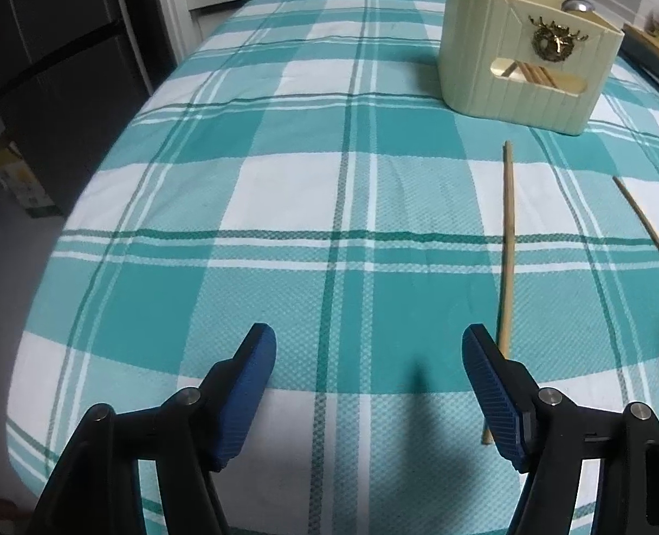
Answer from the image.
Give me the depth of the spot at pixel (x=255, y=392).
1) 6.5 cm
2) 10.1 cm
2
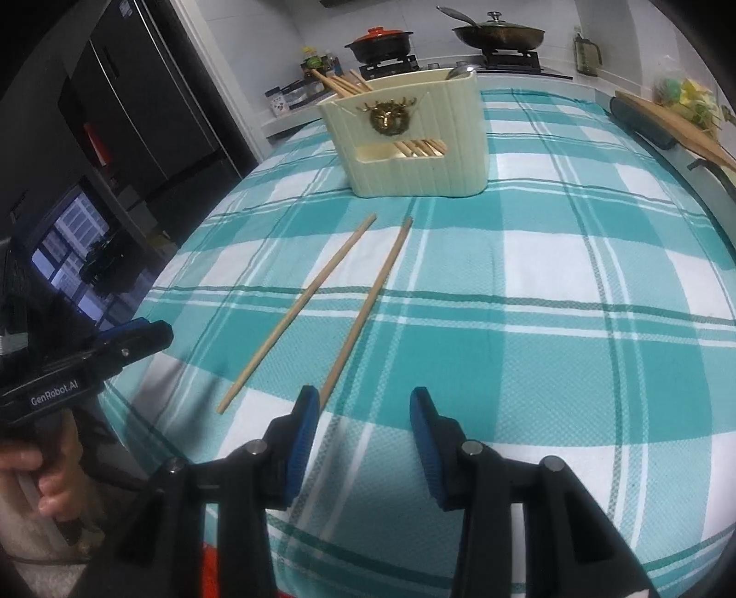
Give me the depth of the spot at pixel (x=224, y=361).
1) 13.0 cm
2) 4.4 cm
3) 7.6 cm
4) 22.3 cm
4
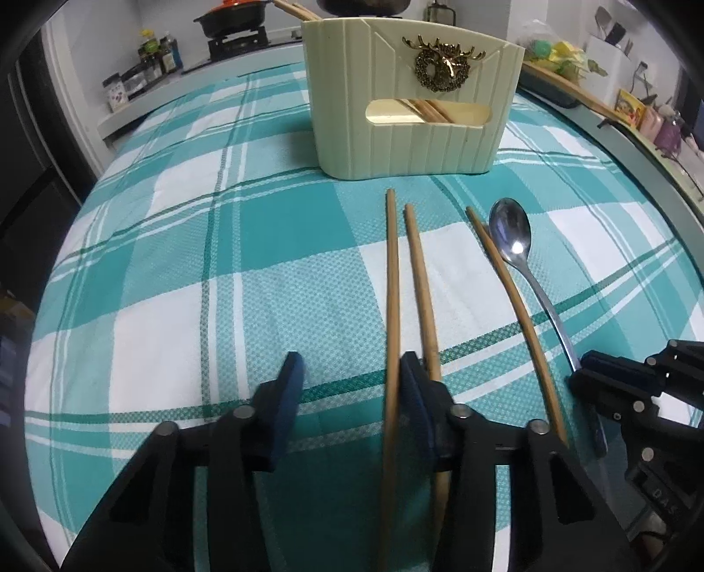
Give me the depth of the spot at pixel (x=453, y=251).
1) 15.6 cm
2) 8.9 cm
1
